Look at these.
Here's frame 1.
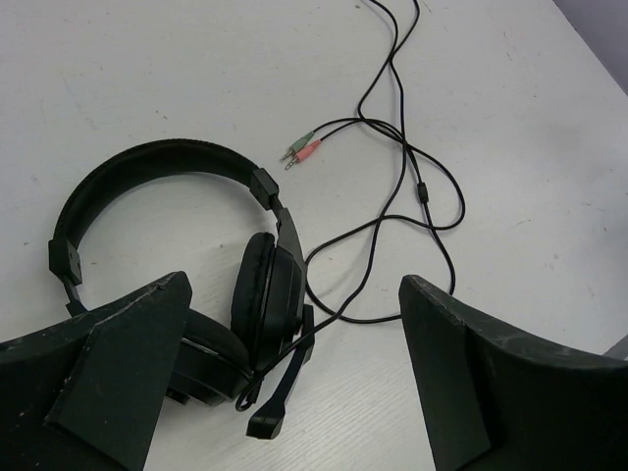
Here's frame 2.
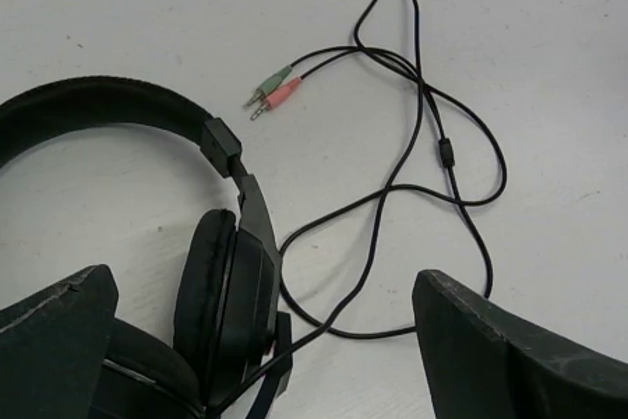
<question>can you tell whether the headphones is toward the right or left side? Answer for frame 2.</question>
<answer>left</answer>
